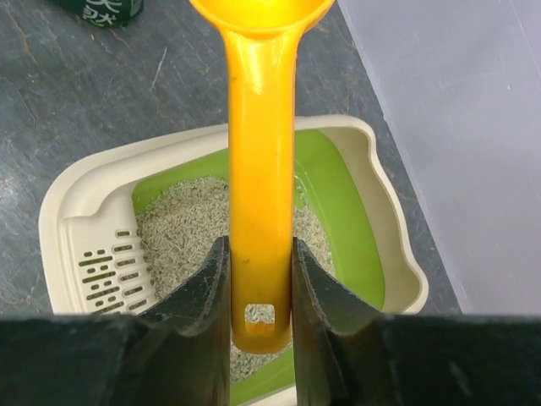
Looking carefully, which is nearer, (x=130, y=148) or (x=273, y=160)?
(x=273, y=160)

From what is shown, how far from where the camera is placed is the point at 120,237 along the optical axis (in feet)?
0.99

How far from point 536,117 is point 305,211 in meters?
0.35

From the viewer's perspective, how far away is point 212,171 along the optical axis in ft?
1.46

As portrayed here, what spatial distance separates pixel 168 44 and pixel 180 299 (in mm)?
455

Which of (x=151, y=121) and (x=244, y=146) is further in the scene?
(x=151, y=121)

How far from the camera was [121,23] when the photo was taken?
1.394 ft

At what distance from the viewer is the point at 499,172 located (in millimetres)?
569

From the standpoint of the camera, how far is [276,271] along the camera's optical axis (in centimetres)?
12.5

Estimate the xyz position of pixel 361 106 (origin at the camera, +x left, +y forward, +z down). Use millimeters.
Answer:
(-160, 643, -170)

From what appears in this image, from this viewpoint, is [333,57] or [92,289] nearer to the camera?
[92,289]

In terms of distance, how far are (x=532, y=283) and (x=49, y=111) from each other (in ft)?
2.35

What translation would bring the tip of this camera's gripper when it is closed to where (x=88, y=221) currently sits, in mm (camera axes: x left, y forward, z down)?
(141, 136, -4)

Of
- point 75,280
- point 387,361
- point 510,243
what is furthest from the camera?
point 510,243

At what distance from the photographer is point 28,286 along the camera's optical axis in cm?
33.3

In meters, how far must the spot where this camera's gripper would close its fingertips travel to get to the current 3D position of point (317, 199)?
0.38

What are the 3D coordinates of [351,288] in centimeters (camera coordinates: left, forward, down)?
(-11.1, 50.1, 11.7)

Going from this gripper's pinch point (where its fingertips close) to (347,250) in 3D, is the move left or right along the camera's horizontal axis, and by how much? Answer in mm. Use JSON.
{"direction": "right", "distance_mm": 110}

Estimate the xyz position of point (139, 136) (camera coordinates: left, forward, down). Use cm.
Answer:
(15.2, 41.9, -7.7)

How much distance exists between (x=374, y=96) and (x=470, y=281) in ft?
1.24

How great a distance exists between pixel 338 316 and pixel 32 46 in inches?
17.50

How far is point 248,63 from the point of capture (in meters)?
0.12

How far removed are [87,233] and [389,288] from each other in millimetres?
342

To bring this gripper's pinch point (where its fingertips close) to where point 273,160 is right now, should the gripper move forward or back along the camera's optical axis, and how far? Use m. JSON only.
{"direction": "back", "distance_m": 0.029}

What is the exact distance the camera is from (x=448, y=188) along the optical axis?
2.089 ft

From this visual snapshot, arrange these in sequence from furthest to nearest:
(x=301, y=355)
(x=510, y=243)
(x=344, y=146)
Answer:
(x=510, y=243) > (x=344, y=146) > (x=301, y=355)

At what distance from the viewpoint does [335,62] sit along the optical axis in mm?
632
